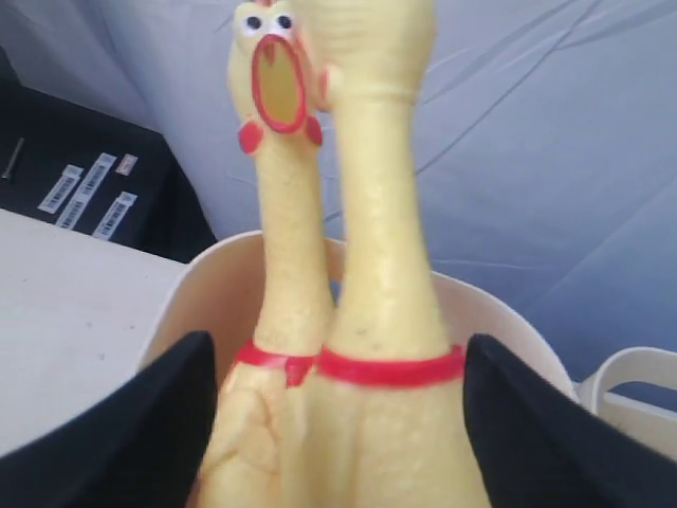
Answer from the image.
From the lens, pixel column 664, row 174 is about 16.0 inches away.
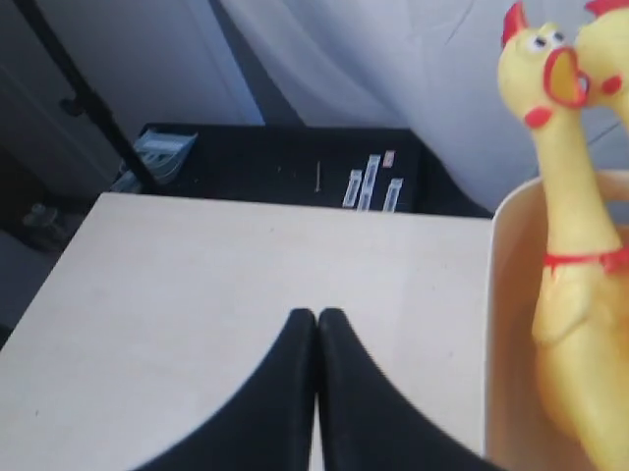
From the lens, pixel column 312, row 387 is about 3.5 inches away.
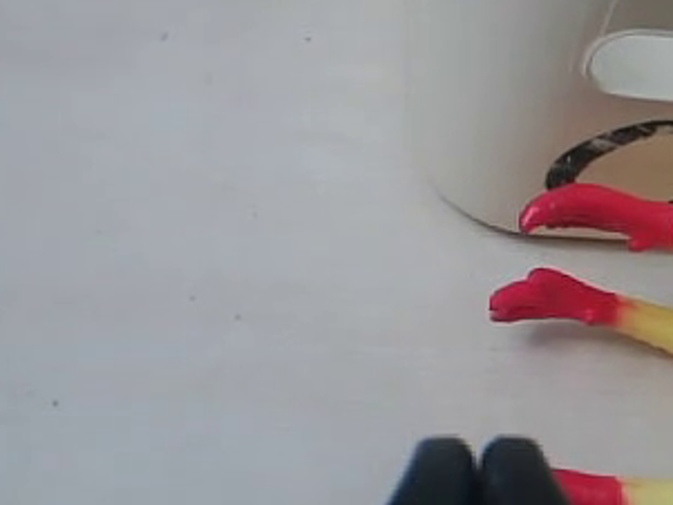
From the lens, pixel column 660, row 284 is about 15.2 inches away.
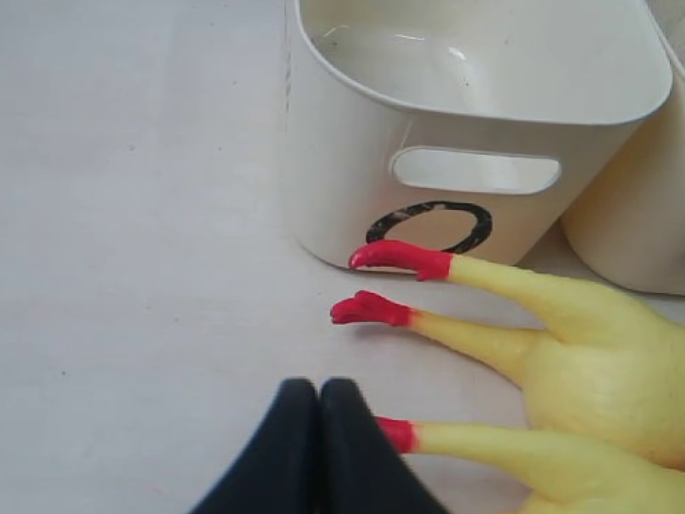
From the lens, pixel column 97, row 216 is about 15.3 inches away.
